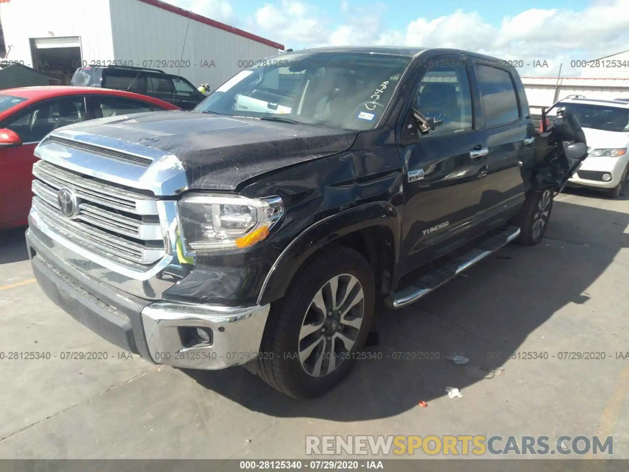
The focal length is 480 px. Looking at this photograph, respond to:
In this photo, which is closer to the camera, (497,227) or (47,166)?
(47,166)

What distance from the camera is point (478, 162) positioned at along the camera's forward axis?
3.76m

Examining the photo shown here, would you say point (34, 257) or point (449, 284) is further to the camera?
point (449, 284)

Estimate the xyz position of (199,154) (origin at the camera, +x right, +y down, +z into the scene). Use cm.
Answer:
(-54, -38, 223)

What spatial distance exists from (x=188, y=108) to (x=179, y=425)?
9.78 metres

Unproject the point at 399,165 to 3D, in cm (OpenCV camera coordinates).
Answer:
(52, -43, 293)

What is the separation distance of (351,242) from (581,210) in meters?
6.54

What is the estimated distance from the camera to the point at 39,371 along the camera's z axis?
118 inches

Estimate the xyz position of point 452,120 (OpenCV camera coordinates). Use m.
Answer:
(1.05, -0.87, 3.60)

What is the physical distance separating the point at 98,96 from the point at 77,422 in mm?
4201

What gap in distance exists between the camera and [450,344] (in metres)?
3.55

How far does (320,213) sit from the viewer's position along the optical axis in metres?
2.38

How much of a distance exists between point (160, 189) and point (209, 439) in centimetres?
135

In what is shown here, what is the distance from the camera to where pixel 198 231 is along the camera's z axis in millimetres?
2148

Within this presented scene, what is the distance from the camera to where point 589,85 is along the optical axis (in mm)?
18328

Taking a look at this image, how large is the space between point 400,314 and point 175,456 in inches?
85.8

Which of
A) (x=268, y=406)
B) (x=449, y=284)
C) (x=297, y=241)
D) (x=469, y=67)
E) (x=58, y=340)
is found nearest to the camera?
(x=297, y=241)

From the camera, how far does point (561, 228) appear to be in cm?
670

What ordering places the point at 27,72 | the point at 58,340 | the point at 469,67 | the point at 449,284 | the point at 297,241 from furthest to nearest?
1. the point at 27,72
2. the point at 449,284
3. the point at 469,67
4. the point at 58,340
5. the point at 297,241

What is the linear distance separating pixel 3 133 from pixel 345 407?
3.94 m

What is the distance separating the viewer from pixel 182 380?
298 centimetres

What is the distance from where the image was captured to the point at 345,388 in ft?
9.82

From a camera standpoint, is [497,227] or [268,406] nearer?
[268,406]
